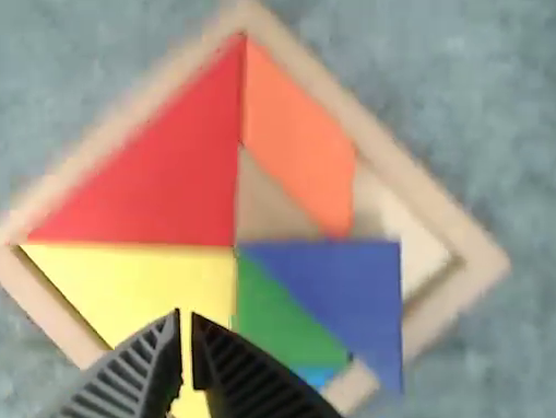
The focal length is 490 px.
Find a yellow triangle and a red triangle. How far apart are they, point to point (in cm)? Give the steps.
Yellow triangle: at (121, 287), depth ≈ 16.0 cm
Red triangle: at (163, 190), depth ≈ 15.9 cm
Difference across the image ≈ 3.4 cm
Depth difference = 16.0 − 15.9 = 0.1 cm
Distance = √(difference across the image² + depth difference²) = √(3.4² + 0.1²) = 3.4 cm
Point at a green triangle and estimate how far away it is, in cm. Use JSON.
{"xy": [270, 317], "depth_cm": 15.6}
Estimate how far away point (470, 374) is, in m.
0.162
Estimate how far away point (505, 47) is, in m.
0.163
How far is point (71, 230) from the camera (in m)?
0.161
